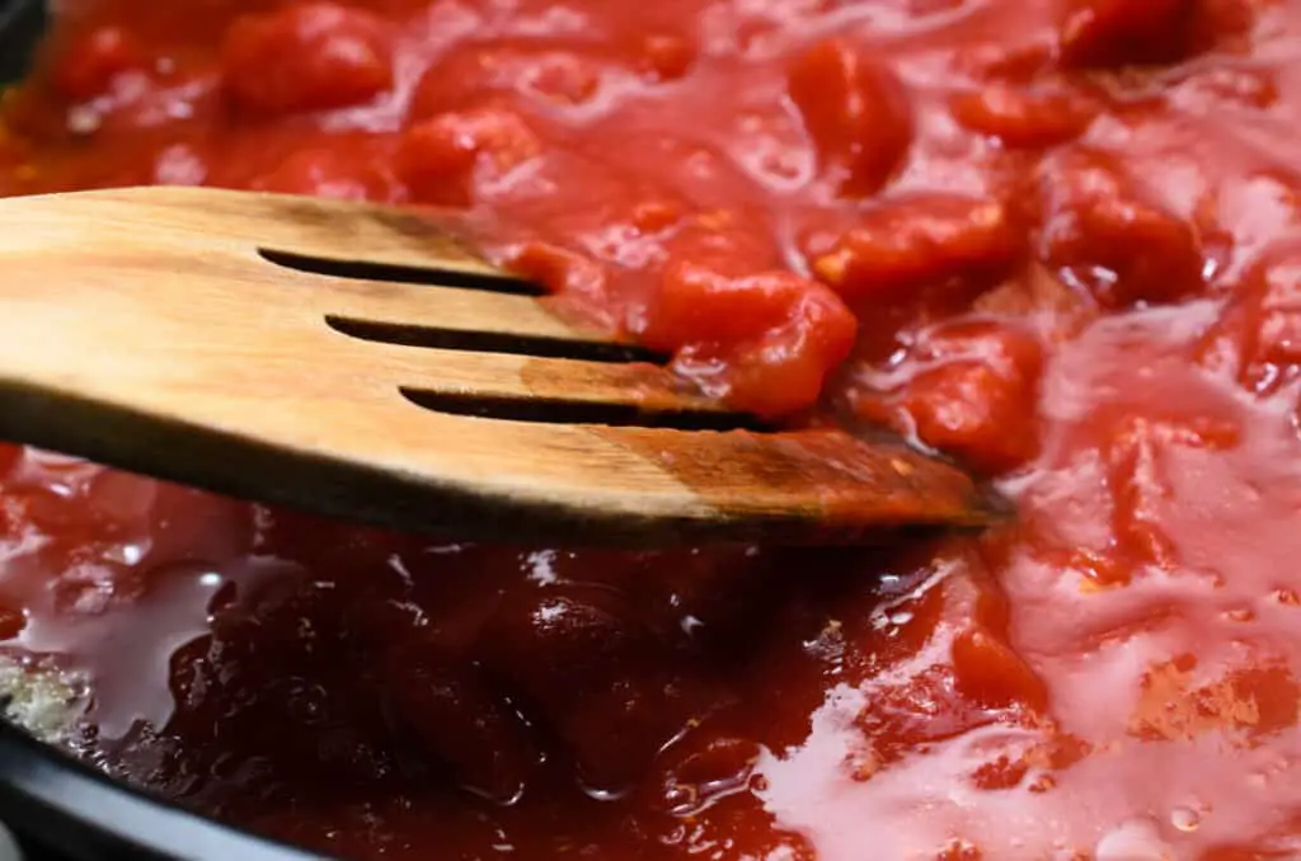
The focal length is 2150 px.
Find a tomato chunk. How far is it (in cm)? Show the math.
Position in the image: (915, 245)
Endpoints: (811, 266), (1014, 226)
Apparent size = √((1014 - 811)² + (266 - 226)²) = 207 px
Real size ≈ 2.2 cm
Distance from the camera = focal length × real size / apparent size = 2150 × 2.2 / 207 = 22.9 cm
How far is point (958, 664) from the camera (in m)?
0.204
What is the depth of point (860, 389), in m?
0.226
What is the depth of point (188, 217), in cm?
19.8
